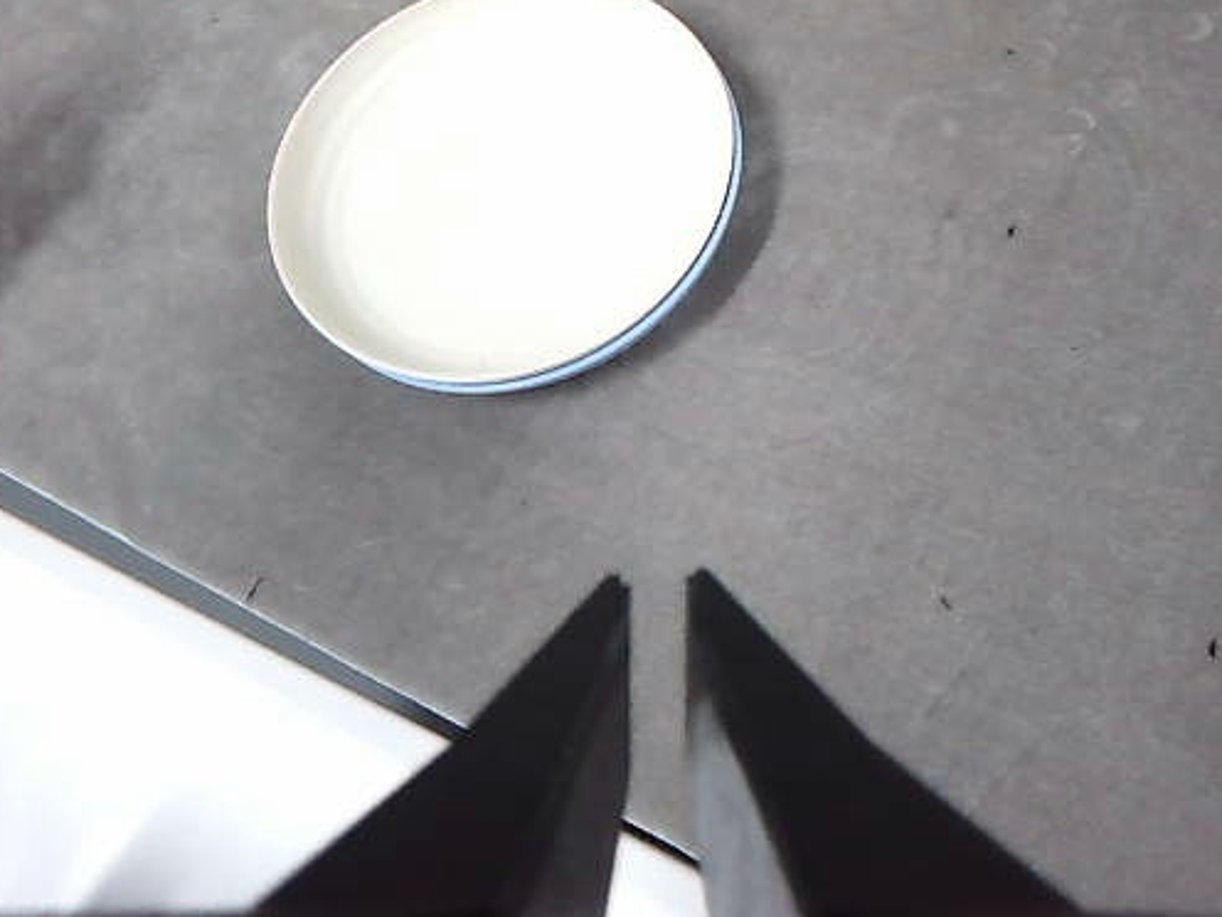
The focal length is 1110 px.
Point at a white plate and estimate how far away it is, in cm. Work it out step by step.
Location: (503, 176)
Opposite edges: (342, 345), (672, 16)
Apparent span = √((672 - 342)² + (345 - 16)²) = 466 px
Real span ≈ 19.7 cm
Depth = focal length × real span / apparent span = 1110 × 19.7 / 466 = 46.9 cm
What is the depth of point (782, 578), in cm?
39.3
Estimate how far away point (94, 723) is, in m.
0.436
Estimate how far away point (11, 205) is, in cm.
57.4
